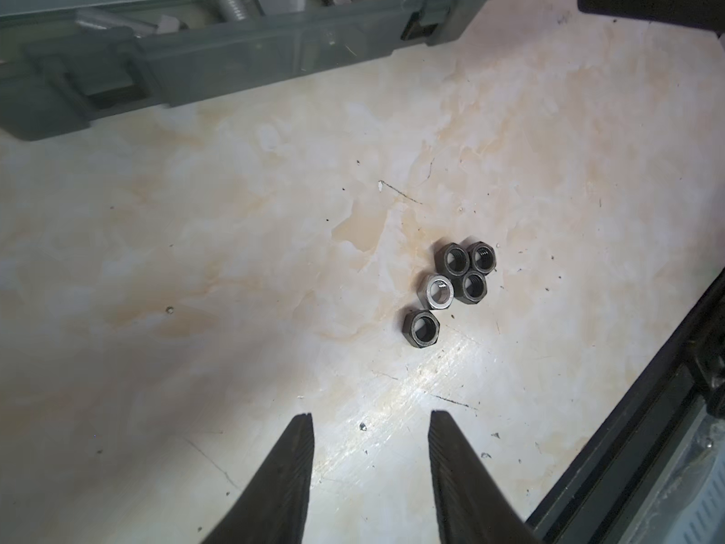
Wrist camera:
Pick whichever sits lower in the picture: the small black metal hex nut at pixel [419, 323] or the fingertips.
the fingertips
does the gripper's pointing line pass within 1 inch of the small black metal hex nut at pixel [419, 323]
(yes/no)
no
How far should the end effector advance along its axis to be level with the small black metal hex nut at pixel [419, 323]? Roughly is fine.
about 10 centimetres
